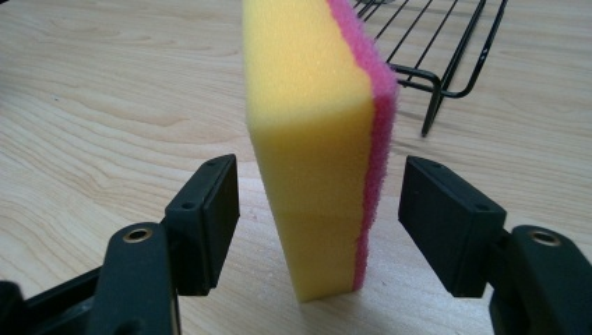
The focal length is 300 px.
When the spot at pixel (451, 175) and the spot at pixel (222, 307) are compared by distance to the camera, the closer is the spot at pixel (451, 175).
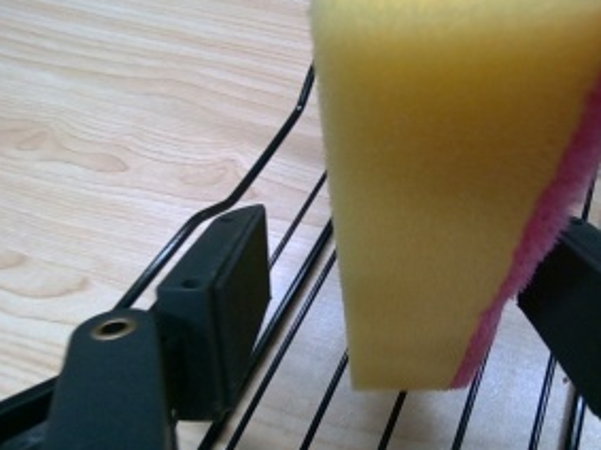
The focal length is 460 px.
When the spot at pixel (323, 262) and the spot at pixel (487, 7) are compared by distance to the camera, the closer is the spot at pixel (487, 7).
